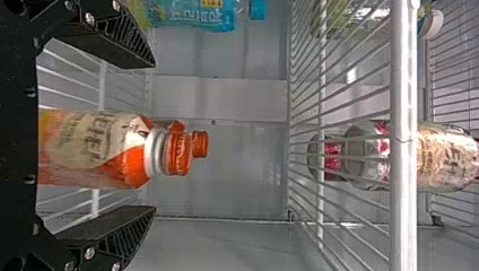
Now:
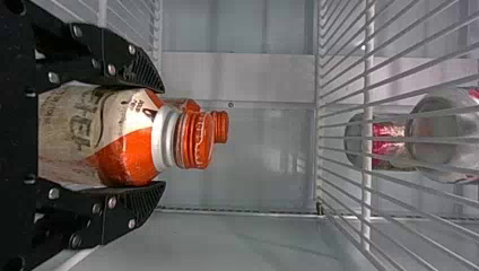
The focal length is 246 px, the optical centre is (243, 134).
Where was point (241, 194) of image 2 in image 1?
[222, 203]
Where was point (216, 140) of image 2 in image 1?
[197, 155]
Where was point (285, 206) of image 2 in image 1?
[261, 214]
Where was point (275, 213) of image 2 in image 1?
[251, 220]
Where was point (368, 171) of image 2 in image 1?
[321, 182]
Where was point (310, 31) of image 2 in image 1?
[284, 58]
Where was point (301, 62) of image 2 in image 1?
[275, 86]
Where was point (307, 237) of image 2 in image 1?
[277, 240]
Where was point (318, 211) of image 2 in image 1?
[288, 218]
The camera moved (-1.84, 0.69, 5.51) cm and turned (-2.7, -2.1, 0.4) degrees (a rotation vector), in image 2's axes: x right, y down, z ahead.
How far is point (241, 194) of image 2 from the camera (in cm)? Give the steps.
In image 1: (222, 203)
Lens distortion: small
Without the rotation = (222, 203) rotated by (2.7, 2.1, -0.4) degrees = (232, 191)
Parallax in x = 232 − 241 = -9 px, too small to triangulate
Depth ≈ 43.5 cm
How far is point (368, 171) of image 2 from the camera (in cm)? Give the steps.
In image 1: (321, 182)
Lens distortion: small
Without the rotation = (321, 182) rotated by (2.7, 2.1, -0.4) degrees = (331, 170)
Parallax in x = 331 − 368 = -37 px
Pixels from centre = 331 − 243 = 88 px
Depth = (focal length × move right − pixels from centre × move ahead) ÷ parallax = (246 × (-1.84) − 88 × 5.51) ÷ (-37) = (-452.64 − 484.88) ÷ (-37) = -937.52 ÷ (-37) = 25.3 cm
